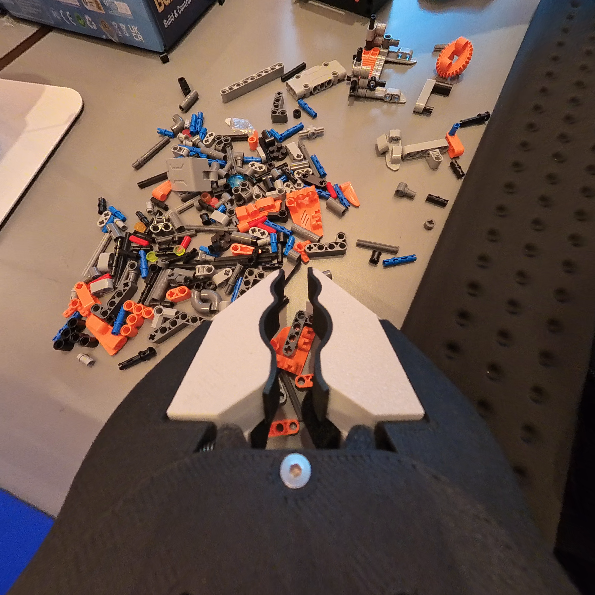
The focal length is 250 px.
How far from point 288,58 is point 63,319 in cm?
32.7

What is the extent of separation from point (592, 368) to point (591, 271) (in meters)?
0.06

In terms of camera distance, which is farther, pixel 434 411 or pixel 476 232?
pixel 476 232

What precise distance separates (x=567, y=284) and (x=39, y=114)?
47.2cm

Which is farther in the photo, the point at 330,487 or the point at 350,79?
the point at 350,79

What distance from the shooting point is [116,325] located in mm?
171

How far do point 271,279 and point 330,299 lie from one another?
3.2 cm

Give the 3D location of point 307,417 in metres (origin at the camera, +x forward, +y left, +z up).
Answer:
(0.155, -0.006, -0.075)

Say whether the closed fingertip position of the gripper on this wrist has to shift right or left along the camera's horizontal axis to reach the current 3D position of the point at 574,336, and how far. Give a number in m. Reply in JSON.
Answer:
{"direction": "right", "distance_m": 0.160}

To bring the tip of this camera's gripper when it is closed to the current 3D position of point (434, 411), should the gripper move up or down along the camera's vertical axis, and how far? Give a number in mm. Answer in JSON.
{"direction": "down", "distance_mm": 45}

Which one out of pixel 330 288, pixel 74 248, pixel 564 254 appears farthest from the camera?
pixel 74 248

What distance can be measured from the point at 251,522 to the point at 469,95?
345mm

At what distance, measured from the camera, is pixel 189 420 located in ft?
0.20

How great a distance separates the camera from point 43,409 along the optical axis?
16.5 centimetres

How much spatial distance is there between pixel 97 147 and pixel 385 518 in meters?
0.34

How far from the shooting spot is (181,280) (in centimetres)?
17.9

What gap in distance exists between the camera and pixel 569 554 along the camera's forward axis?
0.12m

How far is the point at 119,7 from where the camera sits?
251mm

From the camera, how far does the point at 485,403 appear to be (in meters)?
0.14

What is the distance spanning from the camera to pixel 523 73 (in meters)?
0.22

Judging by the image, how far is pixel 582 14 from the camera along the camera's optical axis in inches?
9.15

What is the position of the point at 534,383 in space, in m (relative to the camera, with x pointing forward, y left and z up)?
(0.138, -0.131, -0.047)

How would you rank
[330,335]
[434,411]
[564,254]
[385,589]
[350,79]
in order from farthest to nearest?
[350,79], [564,254], [330,335], [434,411], [385,589]

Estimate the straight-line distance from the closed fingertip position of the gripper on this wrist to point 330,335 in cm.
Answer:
7.1

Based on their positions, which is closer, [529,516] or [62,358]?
[529,516]

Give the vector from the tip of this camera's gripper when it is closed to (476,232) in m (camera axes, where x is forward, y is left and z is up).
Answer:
(0.019, -0.122, 0.029)

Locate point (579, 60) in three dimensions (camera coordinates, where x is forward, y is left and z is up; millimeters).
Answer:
(215, -243, 204)
